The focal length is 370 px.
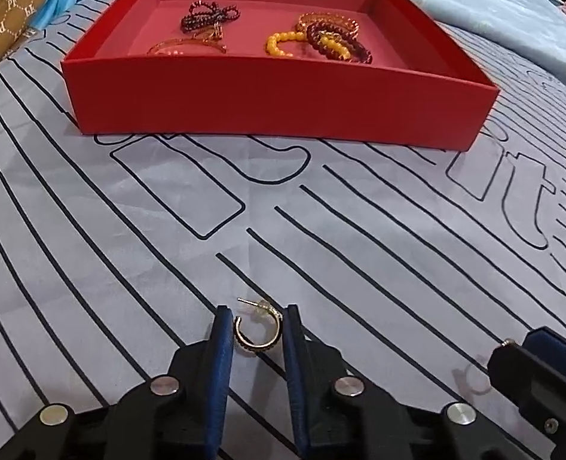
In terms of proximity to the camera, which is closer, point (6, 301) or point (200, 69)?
point (6, 301)

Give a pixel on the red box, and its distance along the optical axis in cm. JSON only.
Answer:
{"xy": [274, 113], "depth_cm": 18.2}

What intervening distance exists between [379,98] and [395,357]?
125 mm

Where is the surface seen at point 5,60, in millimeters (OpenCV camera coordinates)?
(-241, -149, 230)

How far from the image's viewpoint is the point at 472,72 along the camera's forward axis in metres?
0.197

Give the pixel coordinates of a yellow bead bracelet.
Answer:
[286,44]

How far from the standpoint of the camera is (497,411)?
0.402 feet

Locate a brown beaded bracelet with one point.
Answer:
(337,35)

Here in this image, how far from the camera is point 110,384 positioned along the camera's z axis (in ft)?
0.371

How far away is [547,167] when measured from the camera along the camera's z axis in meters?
0.228

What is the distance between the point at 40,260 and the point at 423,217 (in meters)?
0.183

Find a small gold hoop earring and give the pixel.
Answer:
(254, 332)

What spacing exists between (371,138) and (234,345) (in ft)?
0.445

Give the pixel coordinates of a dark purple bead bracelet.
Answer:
(210,13)

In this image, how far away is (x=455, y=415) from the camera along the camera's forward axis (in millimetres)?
67

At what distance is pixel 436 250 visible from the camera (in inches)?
6.58

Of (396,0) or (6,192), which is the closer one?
(6,192)

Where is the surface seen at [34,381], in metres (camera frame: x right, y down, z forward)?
(-0.092, 0.058, 0.106)

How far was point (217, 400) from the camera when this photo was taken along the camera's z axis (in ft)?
0.259

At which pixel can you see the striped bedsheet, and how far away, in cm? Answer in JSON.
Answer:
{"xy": [17, 280], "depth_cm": 12.7}

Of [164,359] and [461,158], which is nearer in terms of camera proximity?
[164,359]

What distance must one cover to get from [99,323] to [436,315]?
0.138m

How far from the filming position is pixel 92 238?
0.145 meters
